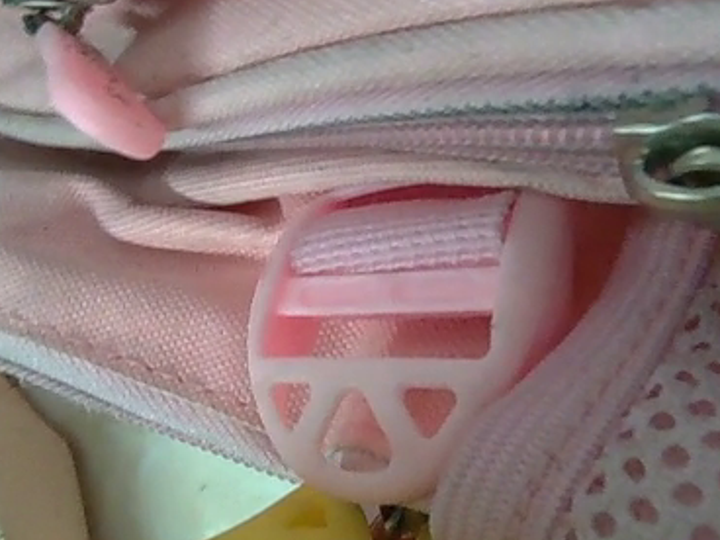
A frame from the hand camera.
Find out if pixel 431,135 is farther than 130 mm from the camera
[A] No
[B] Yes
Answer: [A]
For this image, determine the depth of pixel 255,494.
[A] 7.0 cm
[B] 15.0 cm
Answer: [B]
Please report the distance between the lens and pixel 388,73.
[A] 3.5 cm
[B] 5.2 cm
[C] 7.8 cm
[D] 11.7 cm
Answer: [C]
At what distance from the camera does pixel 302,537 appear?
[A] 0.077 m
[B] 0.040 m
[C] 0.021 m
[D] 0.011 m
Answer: [A]
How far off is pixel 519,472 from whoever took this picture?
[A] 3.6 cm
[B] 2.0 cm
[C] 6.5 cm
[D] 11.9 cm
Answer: [C]
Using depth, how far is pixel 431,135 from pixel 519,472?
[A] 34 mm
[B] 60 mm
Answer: [A]
